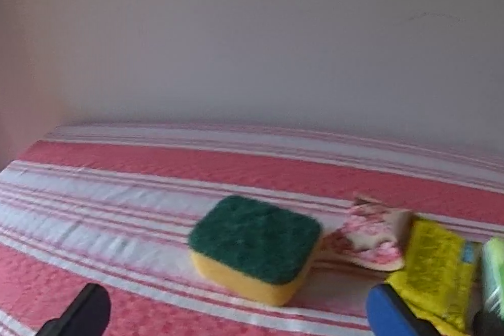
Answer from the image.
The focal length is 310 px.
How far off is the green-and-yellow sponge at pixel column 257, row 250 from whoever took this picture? About 179 millimetres.
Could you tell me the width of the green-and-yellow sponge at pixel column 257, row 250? About 77 millimetres.
